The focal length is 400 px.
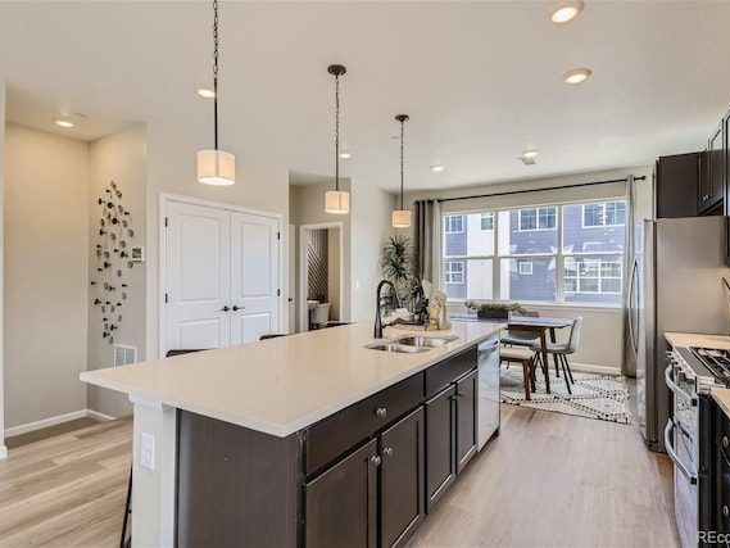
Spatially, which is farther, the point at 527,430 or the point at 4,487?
the point at 527,430

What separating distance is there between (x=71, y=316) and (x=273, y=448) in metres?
3.93

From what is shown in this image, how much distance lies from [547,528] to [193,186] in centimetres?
407

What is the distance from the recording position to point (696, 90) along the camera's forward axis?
3.01 metres

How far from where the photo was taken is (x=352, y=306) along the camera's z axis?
5.88 m

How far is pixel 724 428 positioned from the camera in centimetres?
149

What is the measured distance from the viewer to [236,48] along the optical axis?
2.49 m

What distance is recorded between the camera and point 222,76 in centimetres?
286

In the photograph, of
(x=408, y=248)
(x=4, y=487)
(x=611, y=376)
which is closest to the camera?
(x=4, y=487)

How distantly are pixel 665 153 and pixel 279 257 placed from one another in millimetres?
4725

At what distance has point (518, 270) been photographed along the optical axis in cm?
616

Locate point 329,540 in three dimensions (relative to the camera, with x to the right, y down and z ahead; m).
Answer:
(-0.12, 0.89, 1.35)

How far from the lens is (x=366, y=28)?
2.28 metres

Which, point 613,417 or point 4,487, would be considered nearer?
point 4,487

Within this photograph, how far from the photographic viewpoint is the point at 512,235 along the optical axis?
6209 mm

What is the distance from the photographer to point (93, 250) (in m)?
4.18

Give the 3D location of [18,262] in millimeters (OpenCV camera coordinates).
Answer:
(-3222, -108, 3779)

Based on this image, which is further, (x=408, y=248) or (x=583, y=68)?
(x=408, y=248)

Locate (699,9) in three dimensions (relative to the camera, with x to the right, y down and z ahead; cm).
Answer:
(175, -138, 209)

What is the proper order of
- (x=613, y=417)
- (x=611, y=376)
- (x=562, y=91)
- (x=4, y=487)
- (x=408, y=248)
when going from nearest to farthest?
(x=4, y=487) → (x=562, y=91) → (x=613, y=417) → (x=611, y=376) → (x=408, y=248)

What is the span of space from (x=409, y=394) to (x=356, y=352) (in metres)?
0.45

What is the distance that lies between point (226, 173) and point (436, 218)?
4.94 m

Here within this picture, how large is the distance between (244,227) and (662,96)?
13.5 feet
